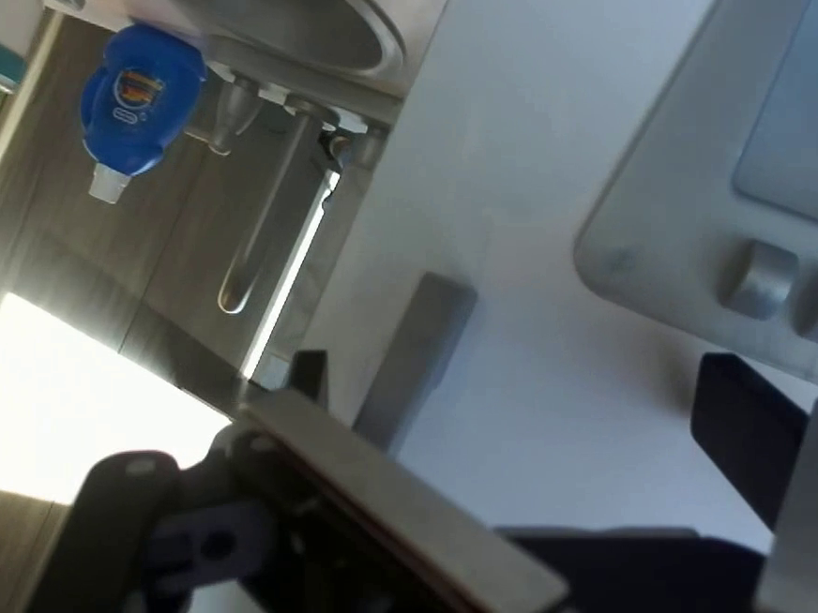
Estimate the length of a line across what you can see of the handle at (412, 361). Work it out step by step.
Real size ~ 1.5 cm
Edge pixels: (386, 349), (444, 376)
Size in pixels = sqrt((444 - 386)**2 + (376 - 349)**2) = 64 px
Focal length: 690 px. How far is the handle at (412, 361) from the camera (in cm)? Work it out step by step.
Depth = focal length * real size / size in pixels = 690 * 1.5 / 64 = 16.2 cm
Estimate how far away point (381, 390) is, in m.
0.152
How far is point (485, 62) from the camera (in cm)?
16.6
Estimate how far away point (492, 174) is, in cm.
16.4
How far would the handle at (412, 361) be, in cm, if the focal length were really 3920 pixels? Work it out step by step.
Depth = focal length * real size / size in pixels = 3920 * 1.5 / 64 = 91.9 cm
